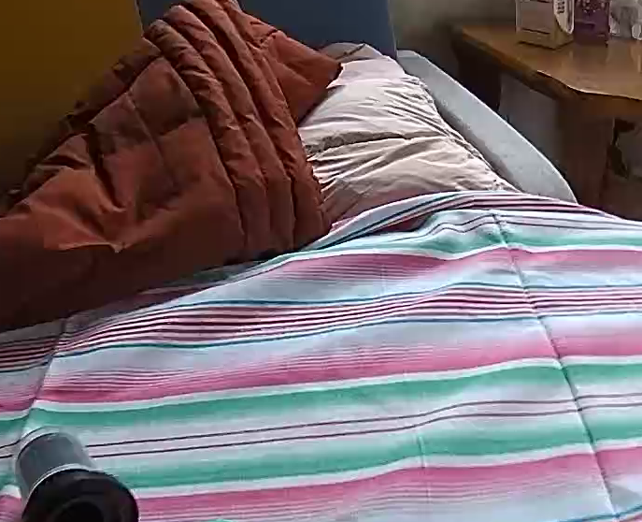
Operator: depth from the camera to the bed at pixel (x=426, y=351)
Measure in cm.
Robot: around 34.1 centimetres
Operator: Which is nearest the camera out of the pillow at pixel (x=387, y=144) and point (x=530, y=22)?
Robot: the pillow at pixel (x=387, y=144)
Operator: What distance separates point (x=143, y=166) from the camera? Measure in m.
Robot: around 0.445 metres
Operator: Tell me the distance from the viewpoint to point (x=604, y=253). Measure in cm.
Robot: around 41.9 centimetres
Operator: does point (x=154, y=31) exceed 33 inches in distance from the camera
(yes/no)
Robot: no
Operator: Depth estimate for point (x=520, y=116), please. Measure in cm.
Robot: around 95.8 centimetres
